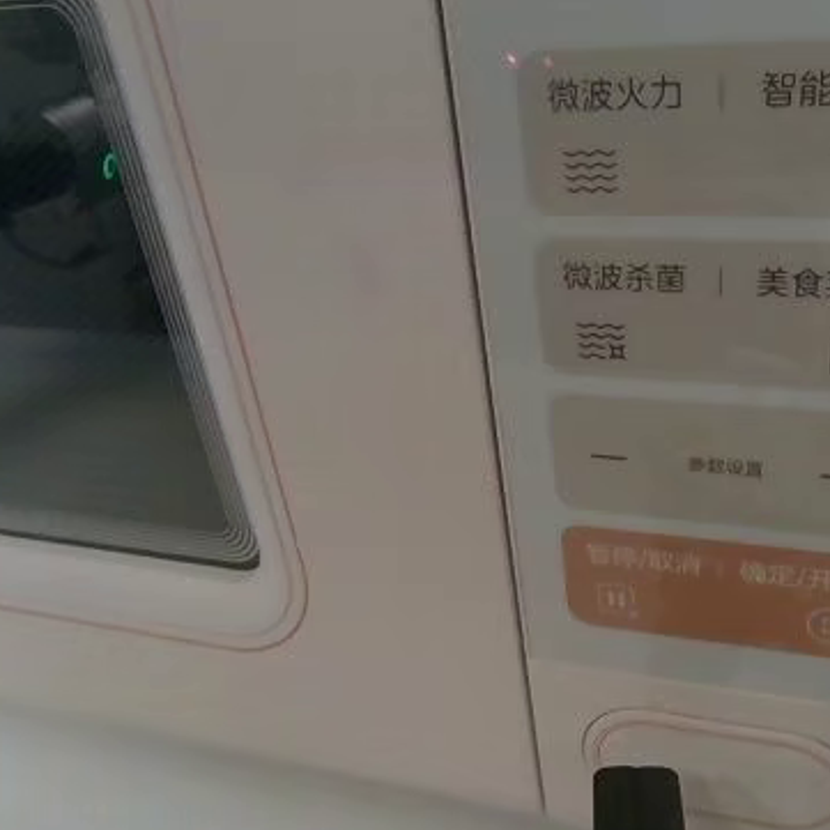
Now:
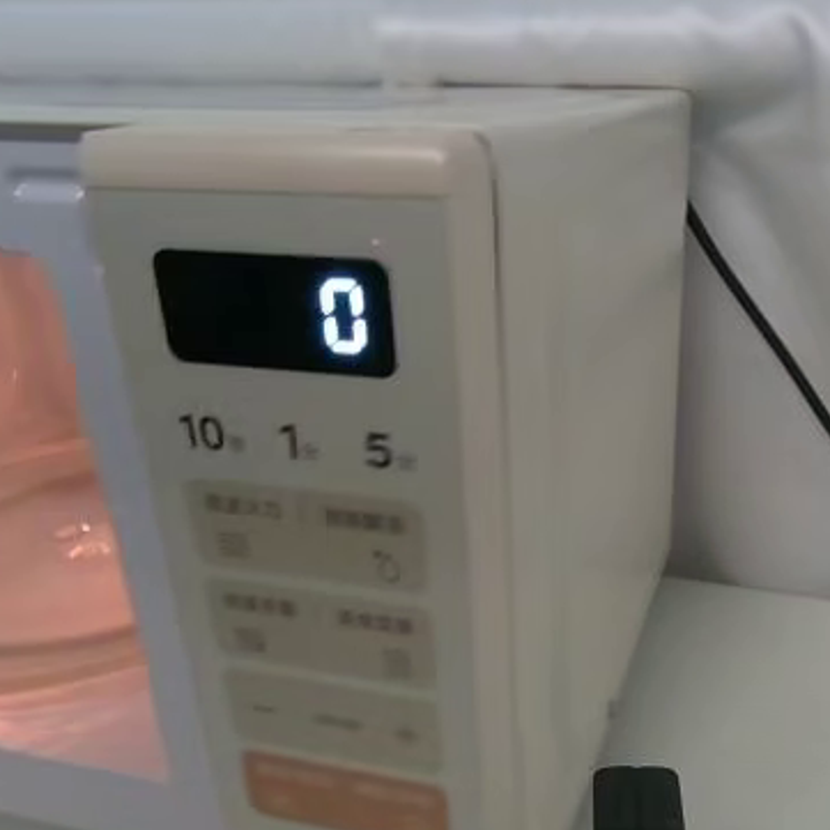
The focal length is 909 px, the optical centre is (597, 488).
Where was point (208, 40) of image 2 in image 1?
out of view
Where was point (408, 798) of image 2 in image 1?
[825, 583]
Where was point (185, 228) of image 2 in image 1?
out of view
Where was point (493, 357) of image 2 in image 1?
out of view
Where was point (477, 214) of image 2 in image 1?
out of view
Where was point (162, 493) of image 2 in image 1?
[476, 93]
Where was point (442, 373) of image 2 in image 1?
out of view
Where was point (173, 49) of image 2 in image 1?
out of view
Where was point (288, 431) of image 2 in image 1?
out of view
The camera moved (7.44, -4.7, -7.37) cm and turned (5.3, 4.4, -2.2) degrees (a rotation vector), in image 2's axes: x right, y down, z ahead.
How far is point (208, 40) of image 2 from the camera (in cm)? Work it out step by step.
In image 1: out of view, so can't triangulate
Estimated depth ≈ 45.0 cm
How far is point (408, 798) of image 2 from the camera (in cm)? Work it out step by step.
In image 1: (825, 583)
Lens distortion: small
Corrected for the turn = (825, 583) rotated by (-5.3, -4.4, 2.2) degrees = (749, 674)
Disparity in x = 749 − 408 = 341 px
Pixels from centre = 749 − 597 = 152 px
Depth = (focal length × move right − pixels from centre × move ahead) ÷ disparity = (909 × 7.44 − 152 × (-7.37)) ÷ 341 = (6762.96 − (-1120.24)) ÷ 341 = 7883.2 ÷ 341 = 23.1 cm
